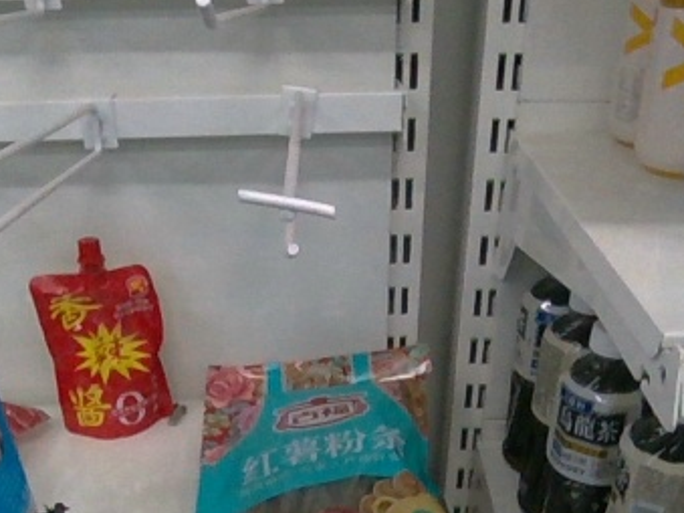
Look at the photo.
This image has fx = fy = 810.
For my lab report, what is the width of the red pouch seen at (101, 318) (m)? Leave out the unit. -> 0.091
